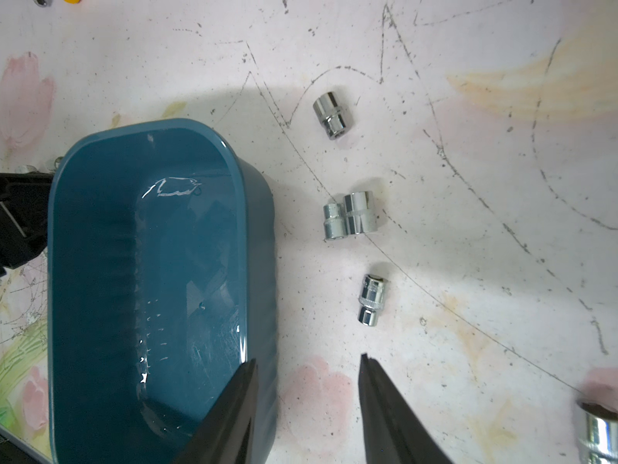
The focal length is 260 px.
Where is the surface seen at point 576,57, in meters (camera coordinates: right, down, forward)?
(0.151, -0.091, 0.147)

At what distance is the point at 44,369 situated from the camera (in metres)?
0.295

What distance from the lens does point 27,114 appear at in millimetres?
300

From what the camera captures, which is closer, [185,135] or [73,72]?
[185,135]

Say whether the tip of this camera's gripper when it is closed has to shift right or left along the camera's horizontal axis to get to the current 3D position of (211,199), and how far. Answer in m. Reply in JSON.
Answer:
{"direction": "left", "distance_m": 0.081}

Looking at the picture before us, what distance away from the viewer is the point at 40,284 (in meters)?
0.296

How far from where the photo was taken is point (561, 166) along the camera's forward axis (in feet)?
0.493

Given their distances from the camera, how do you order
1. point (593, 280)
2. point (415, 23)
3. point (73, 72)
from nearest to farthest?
point (593, 280), point (415, 23), point (73, 72)

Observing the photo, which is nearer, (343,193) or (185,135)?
(185,135)

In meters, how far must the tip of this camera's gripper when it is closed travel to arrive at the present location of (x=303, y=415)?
0.132

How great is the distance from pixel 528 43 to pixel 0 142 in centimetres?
54.4

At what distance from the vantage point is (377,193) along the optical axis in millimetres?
181

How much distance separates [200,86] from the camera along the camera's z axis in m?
0.224

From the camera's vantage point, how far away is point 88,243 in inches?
8.38

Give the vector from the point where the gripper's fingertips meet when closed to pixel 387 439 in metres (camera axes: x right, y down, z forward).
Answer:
(0.021, 0.000, -0.030)

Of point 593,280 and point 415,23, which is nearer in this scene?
point 593,280

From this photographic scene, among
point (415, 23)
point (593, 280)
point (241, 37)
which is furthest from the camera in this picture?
point (241, 37)

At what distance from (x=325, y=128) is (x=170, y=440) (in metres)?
0.272

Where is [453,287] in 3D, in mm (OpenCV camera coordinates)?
(92, 33, 168)

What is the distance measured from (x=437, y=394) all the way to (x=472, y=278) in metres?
0.074

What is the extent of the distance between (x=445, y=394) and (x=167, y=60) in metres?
0.334

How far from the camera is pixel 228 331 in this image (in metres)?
0.216

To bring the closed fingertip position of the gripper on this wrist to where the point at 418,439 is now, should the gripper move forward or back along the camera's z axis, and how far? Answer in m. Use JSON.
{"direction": "back", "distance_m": 0.035}

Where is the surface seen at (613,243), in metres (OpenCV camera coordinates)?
(0.165, 0.006, 0.144)

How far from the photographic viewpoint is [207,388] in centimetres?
22.2

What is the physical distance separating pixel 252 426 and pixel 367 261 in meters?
0.121

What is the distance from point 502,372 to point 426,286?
0.205ft
